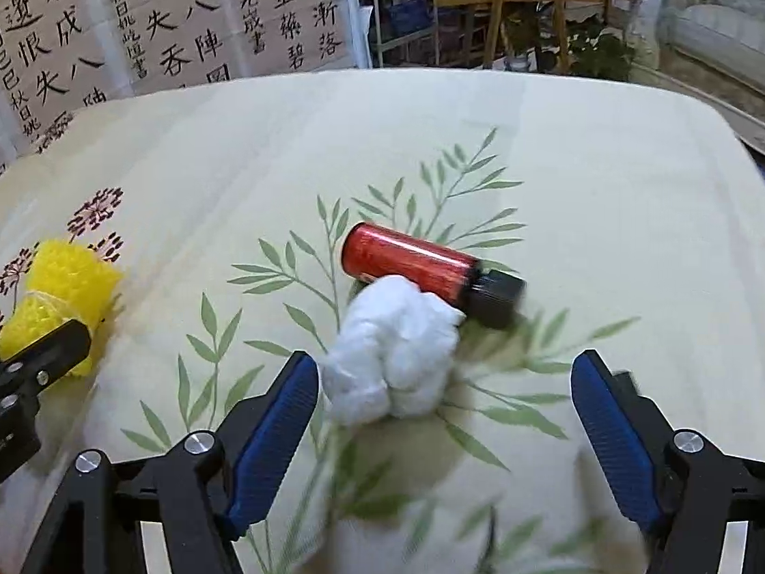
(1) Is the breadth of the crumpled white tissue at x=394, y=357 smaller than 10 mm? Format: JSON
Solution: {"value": false}
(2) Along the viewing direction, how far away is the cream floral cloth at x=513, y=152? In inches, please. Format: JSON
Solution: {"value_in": 9.2}
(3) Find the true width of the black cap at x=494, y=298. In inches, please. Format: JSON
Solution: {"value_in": 0.7}
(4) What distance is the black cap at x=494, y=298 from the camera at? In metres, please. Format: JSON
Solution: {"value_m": 0.146}
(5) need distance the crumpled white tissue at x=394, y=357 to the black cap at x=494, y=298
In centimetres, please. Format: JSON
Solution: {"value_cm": 4.7}
